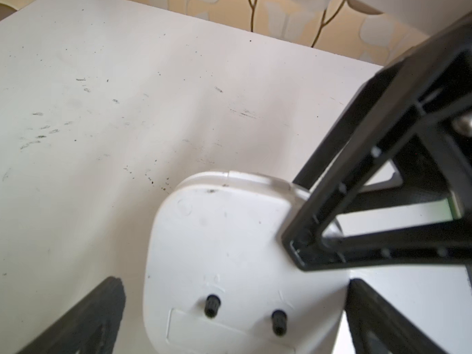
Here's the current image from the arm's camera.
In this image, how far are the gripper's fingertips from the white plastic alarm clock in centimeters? Close to 1.5 centimeters.
